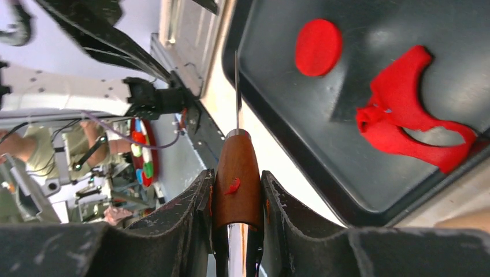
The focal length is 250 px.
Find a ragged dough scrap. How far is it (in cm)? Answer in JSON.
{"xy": [411, 111], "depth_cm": 20.7}
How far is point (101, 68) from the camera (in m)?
0.786
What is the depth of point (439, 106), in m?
0.197
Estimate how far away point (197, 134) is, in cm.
59.7
